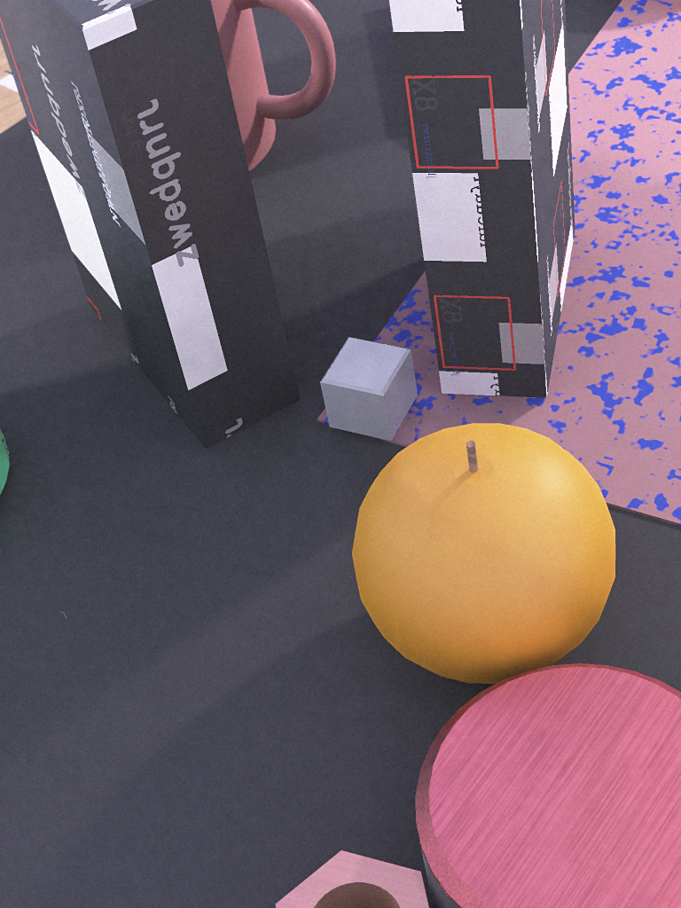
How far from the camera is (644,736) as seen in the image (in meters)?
0.405

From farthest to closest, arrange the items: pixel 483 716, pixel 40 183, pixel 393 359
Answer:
pixel 40 183
pixel 393 359
pixel 483 716

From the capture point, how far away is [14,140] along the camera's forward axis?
70.9cm

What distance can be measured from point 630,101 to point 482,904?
1.282ft

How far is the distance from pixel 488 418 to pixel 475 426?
0.093 meters

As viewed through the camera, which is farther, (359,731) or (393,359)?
(393,359)

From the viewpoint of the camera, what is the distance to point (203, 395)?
53.6 centimetres

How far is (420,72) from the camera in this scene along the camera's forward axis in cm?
45.8

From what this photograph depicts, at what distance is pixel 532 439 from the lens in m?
0.444

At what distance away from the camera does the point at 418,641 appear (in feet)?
1.423

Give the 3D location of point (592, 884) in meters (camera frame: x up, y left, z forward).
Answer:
(-0.104, -0.061, 0.379)

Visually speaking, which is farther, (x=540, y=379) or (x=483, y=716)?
(x=540, y=379)

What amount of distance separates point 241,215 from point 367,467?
0.319 feet

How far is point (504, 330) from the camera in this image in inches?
20.65

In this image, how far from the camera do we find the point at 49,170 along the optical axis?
1.846ft

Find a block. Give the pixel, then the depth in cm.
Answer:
(369, 388), 52.6 cm

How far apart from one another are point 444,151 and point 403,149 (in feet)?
0.620

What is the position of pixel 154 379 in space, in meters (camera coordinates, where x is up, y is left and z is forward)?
(0.027, 0.068, 0.573)
